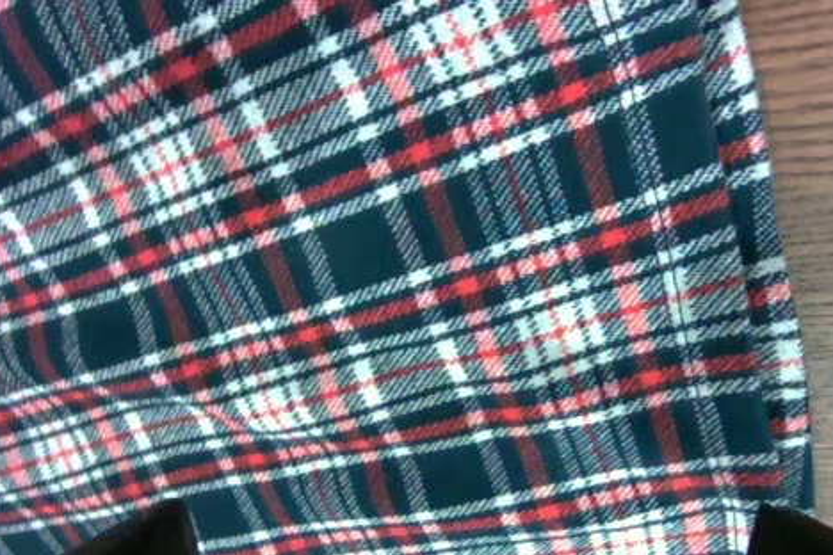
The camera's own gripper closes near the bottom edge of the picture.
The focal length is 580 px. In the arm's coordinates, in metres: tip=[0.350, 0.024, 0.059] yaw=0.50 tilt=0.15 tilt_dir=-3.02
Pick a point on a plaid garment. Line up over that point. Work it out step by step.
Plaid garment: pixel (355, 274)
Spot straight below the gripper: (521, 358)
Error right in the picture ≈ -0.047 m
Error up in the picture ≈ 0.021 m
Picture right, in the arm's axes = (cos(yaw), sin(yaw)) = (cos(0.50), sin(0.50)) = (0.878, 0.479)
Picture up, in the arm's axes = (-sin(yaw), cos(yaw)) = (-0.479, 0.878)
Move = error right * picture right + error up * picture up = -0.047 * (0.878, 0.479) + 0.021 * (-0.479, 0.878) = (-0.051, -0.004) m
Target = tip + move = (0.350, 0.024) + (-0.051, -0.004) = (0.299, 0.020) m
Length of the move = sqrt((-0.051)^2 + (-0.004)^2) = 0.051 m
Lined up before moving (within 0.02 m)? 0.051 >= 0.02, so no
